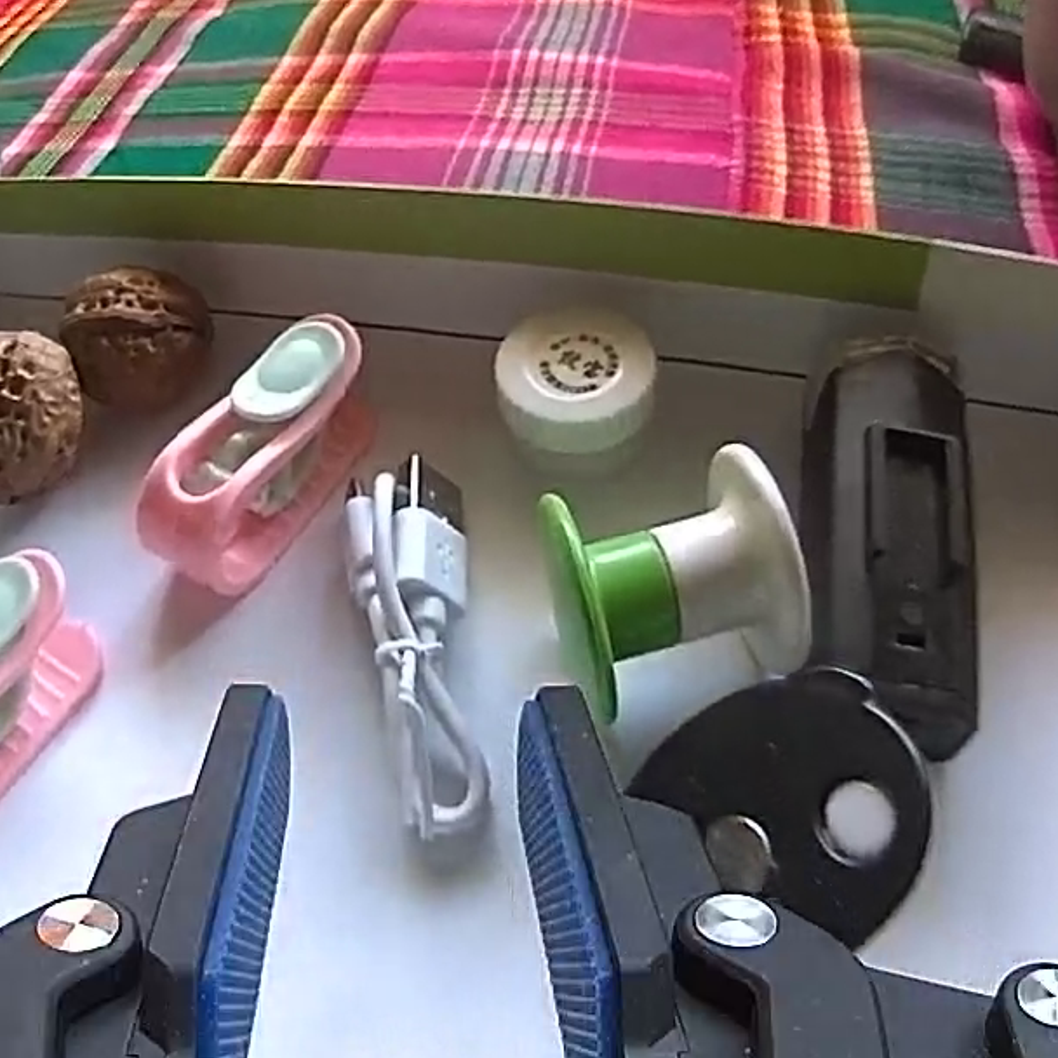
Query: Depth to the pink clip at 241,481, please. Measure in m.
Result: Its depth is about 0.164 m.
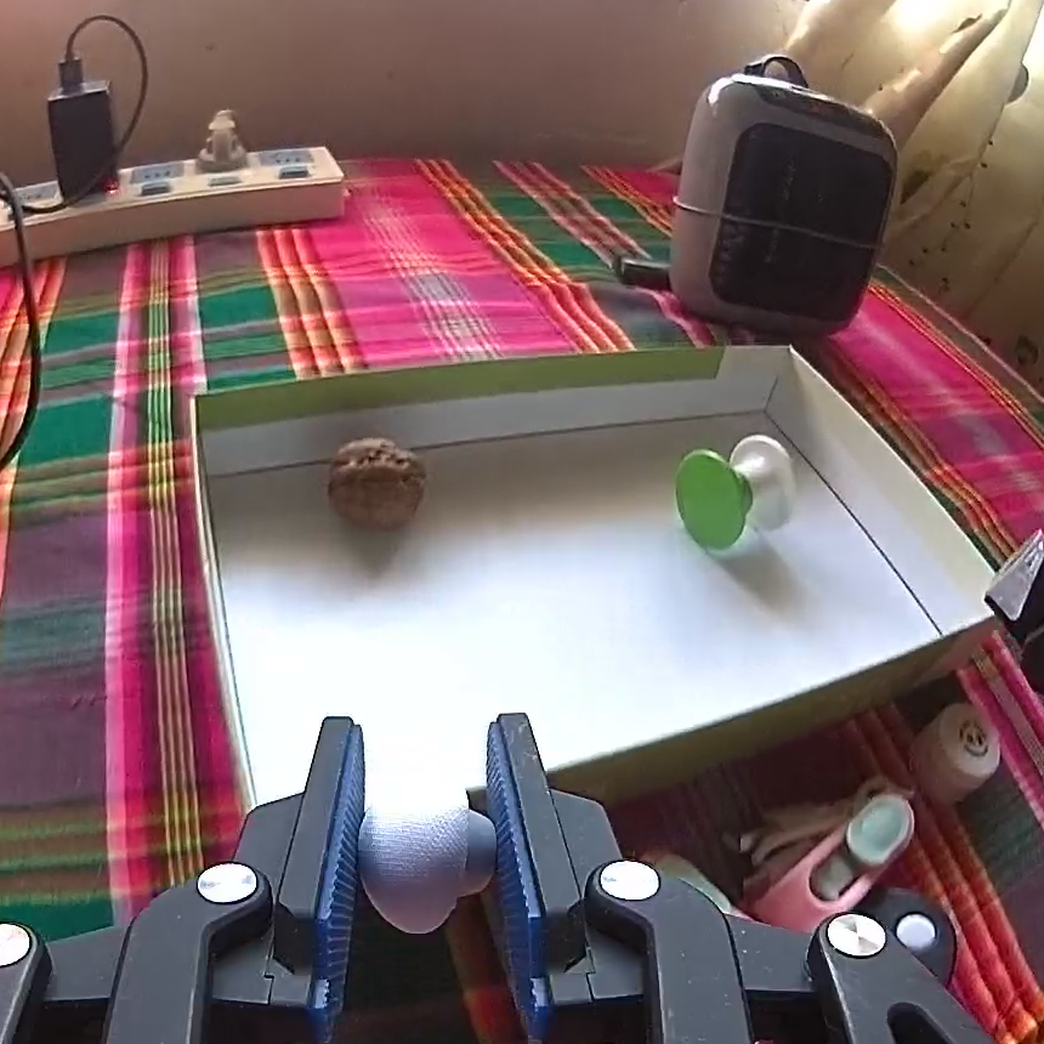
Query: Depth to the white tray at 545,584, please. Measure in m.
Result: Its depth is about 0.225 m.
